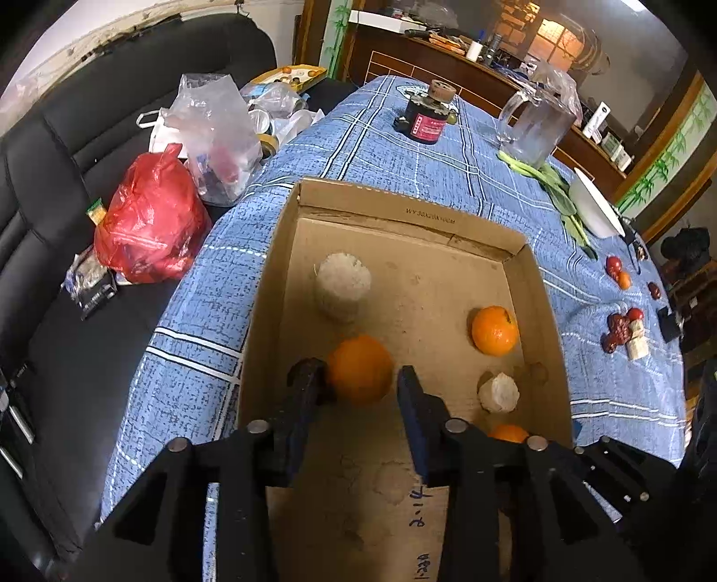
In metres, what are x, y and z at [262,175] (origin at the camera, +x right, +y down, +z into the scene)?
(-0.089, -0.118, 0.228)

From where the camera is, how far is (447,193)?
0.268 metres

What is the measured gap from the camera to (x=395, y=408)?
5.97 inches

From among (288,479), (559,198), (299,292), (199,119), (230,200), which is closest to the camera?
(288,479)

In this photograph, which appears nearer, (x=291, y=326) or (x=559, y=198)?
(x=291, y=326)

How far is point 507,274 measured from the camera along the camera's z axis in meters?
0.232

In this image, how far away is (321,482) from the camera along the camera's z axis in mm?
124

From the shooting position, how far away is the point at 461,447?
0.216ft

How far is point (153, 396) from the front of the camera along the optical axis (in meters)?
0.121

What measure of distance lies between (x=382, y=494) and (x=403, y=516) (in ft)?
0.071

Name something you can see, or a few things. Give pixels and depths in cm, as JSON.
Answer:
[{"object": "blue checked bench", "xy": [582, 286], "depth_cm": 26.5}]

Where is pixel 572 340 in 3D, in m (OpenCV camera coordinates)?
(0.221, 0.040, 0.218)

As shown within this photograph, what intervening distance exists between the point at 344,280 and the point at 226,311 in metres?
0.074

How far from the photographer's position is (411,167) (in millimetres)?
278

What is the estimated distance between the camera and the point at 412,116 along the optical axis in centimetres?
29.1

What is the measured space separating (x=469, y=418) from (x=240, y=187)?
62.0 cm

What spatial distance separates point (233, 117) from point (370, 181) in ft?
1.462
